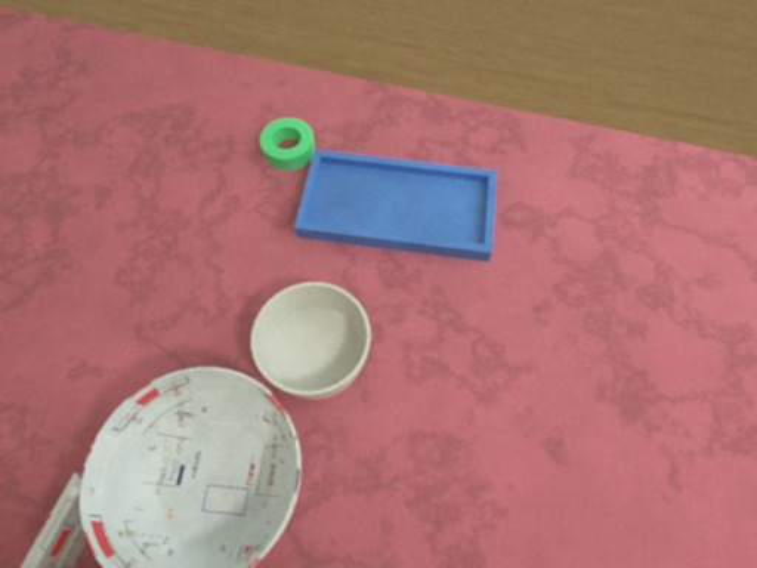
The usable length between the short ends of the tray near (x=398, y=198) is 17.9 cm.
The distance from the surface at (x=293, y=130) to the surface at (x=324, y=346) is 25.3 cm.
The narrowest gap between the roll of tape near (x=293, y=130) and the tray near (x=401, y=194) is 0.6 cm.
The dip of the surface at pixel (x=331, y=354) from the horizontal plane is 0 deg.
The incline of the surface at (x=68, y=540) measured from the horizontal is 90 deg.
